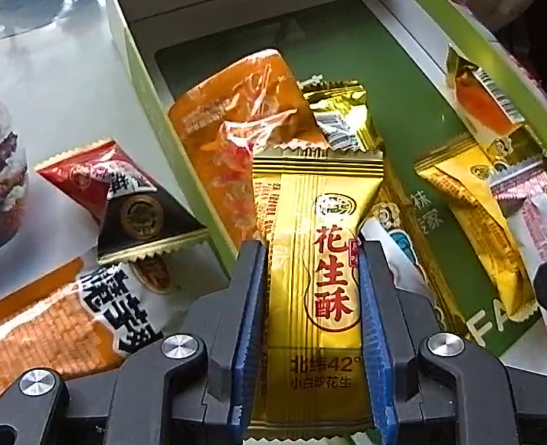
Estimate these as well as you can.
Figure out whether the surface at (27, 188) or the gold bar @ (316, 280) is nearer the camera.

The gold bar @ (316, 280).

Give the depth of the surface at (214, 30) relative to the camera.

Around 21.1cm.

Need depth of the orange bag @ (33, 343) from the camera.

Around 14.2cm.

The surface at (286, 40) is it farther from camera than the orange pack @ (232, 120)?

Yes.

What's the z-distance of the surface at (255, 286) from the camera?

Around 10.4cm.

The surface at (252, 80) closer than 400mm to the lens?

Yes.

